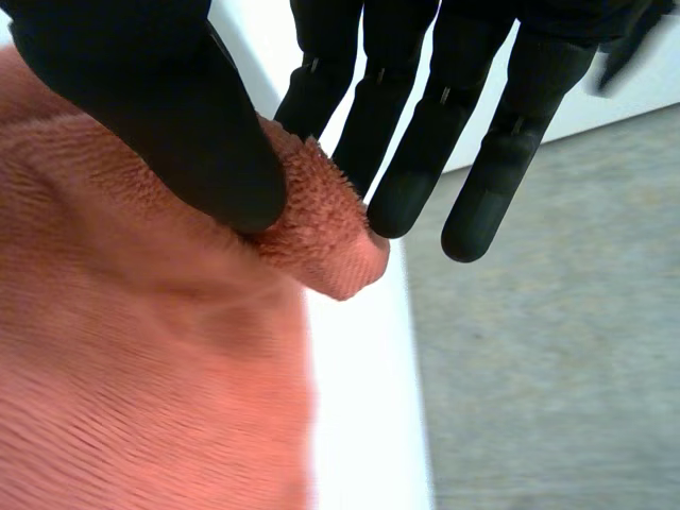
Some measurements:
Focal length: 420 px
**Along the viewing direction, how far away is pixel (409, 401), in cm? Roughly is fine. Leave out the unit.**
55

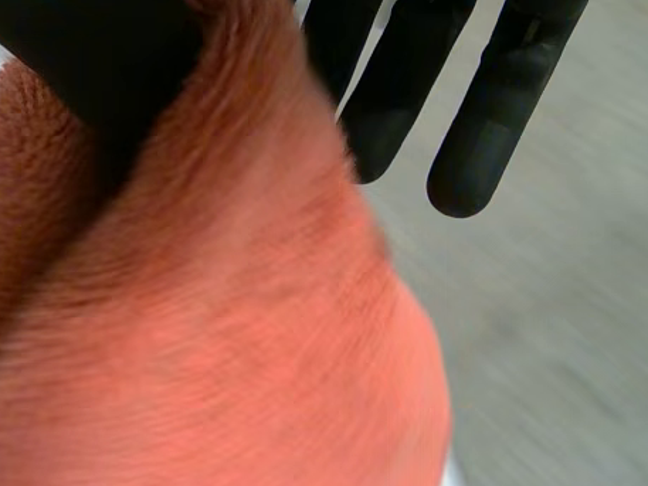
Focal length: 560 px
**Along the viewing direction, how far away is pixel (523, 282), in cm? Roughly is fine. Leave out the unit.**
64

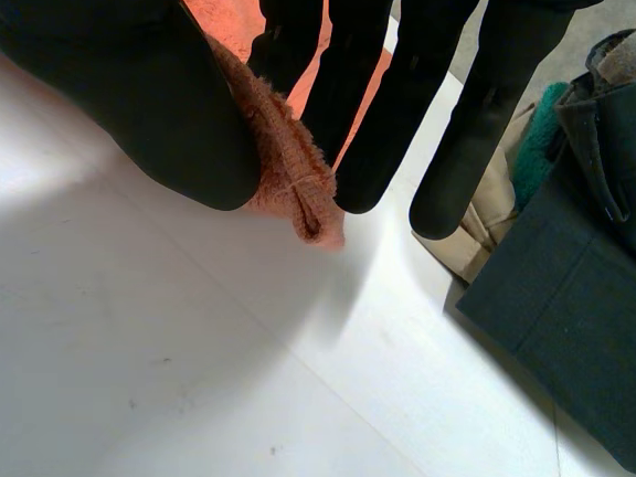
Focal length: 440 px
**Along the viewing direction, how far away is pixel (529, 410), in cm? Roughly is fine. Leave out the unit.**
21

